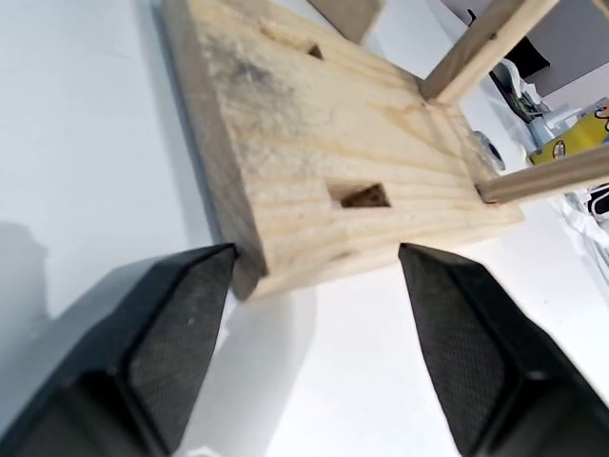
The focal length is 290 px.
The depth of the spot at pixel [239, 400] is 0.087 m.
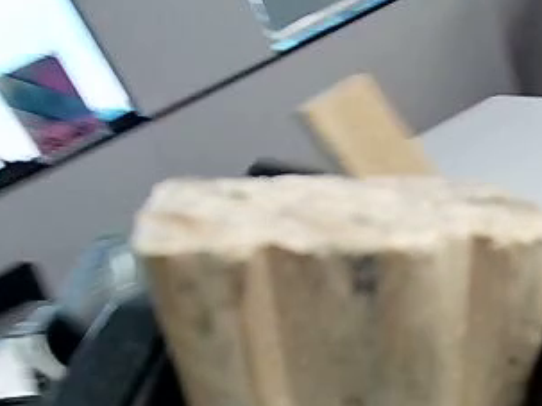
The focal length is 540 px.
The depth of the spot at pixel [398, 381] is 0.060 m.
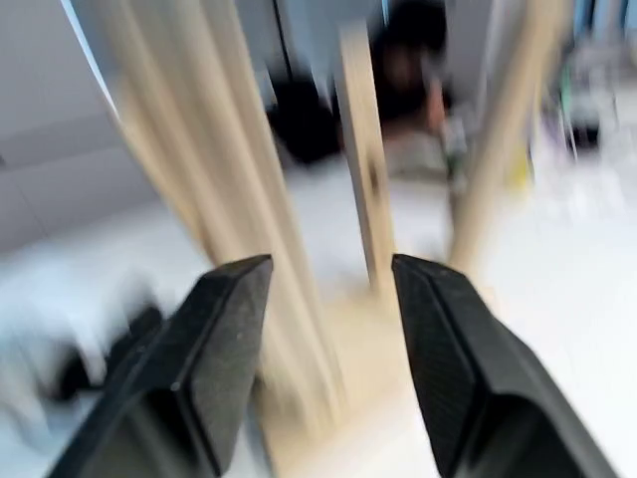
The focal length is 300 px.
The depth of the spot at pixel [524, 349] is 0.057 m.
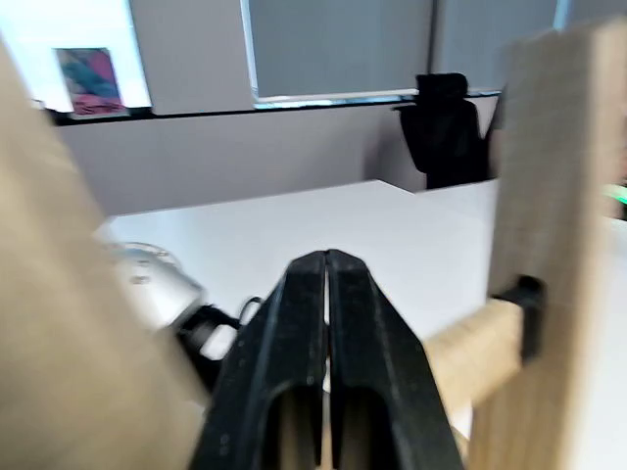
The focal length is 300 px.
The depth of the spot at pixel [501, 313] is 0.110 m.
